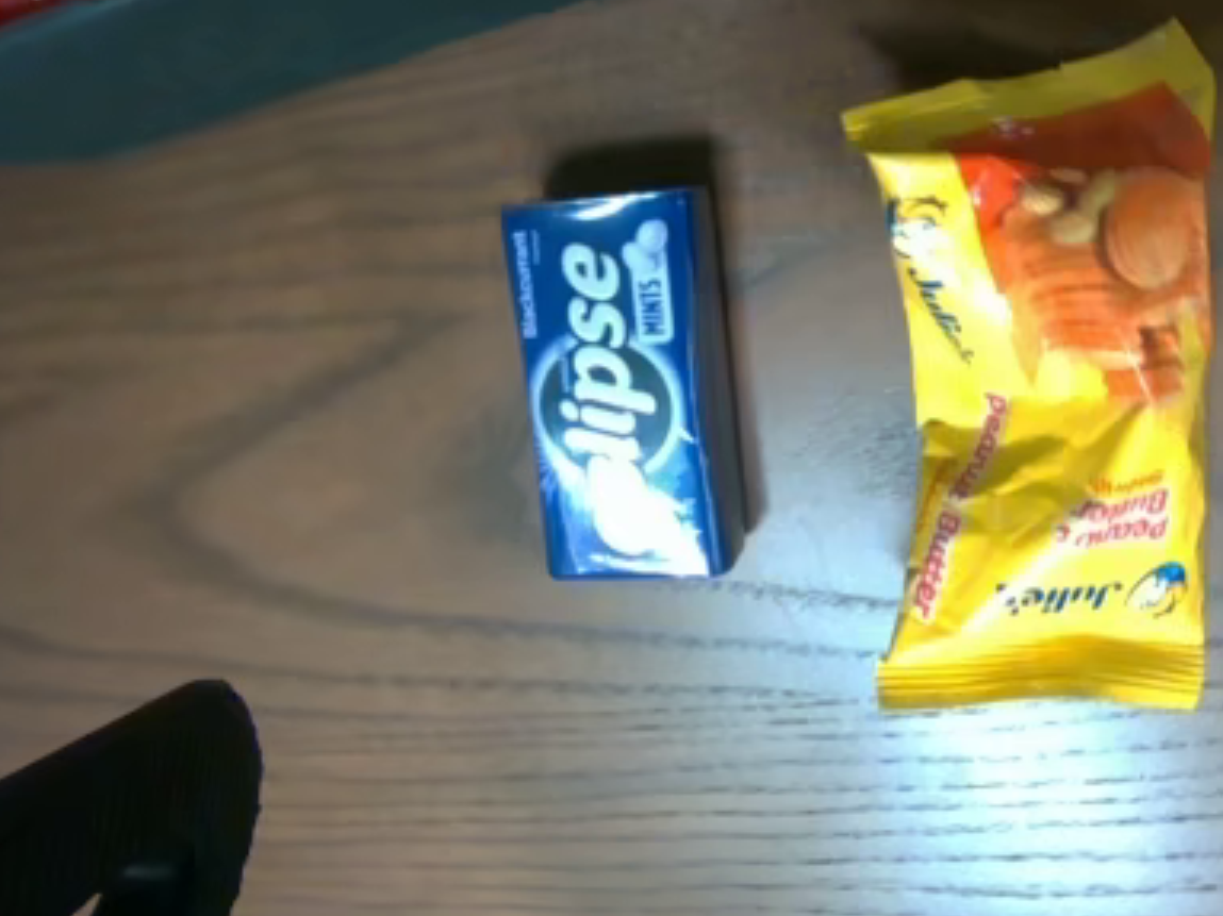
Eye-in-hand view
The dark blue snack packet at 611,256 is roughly 39 millimetres across.
